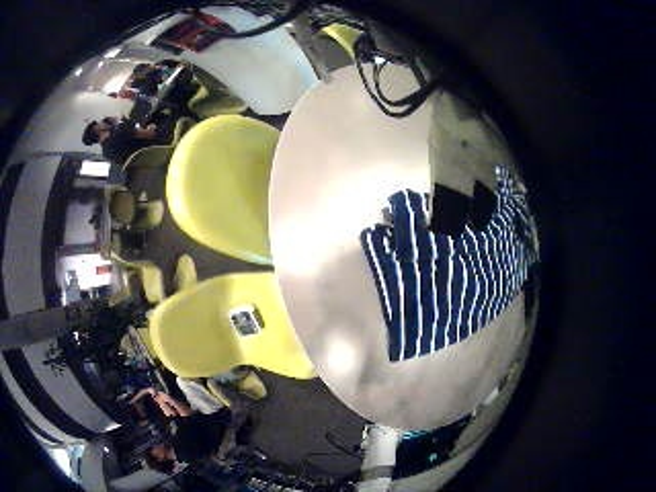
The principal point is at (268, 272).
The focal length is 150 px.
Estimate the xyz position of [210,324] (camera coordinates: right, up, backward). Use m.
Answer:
(-0.277, -0.254, -0.699)

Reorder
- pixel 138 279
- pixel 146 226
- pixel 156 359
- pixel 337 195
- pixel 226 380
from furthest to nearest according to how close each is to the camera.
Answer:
pixel 138 279
pixel 146 226
pixel 156 359
pixel 226 380
pixel 337 195

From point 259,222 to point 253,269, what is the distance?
2.755 ft

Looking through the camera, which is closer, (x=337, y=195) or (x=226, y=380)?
(x=337, y=195)

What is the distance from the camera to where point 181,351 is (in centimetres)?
55.9

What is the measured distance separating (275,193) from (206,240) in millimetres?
198

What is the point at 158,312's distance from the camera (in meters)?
0.500

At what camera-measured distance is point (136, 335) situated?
103.1cm

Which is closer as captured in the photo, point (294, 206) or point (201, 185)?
point (294, 206)

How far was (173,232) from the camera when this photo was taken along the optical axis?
71.50 inches

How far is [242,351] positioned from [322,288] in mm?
696

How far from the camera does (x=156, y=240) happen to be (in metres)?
2.112

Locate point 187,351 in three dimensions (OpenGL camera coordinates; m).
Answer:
(-0.348, -0.345, -0.579)

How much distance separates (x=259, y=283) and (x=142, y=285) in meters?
2.808

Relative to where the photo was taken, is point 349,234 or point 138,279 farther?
point 138,279

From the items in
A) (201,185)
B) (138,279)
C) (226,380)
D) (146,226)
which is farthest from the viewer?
(138,279)

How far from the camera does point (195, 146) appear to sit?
0.278 m

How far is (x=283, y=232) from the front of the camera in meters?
0.258

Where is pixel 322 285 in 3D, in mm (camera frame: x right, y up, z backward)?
(89, -21, -235)

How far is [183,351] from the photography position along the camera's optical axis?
565 millimetres

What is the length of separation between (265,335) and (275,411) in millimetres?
1404

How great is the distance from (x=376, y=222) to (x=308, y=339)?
220 millimetres

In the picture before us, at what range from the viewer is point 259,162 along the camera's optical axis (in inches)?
15.55
